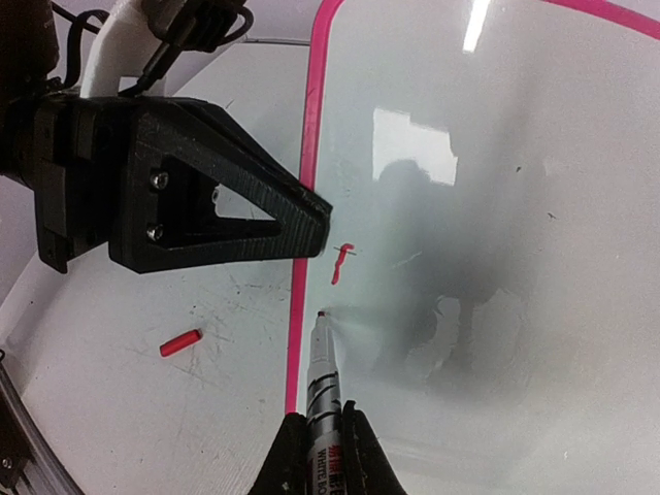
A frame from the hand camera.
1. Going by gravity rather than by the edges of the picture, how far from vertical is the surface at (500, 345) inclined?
Roughly 36°.
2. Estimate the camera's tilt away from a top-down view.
Roughly 33°.
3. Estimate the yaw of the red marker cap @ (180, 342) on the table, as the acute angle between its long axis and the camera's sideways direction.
Roughly 29°.
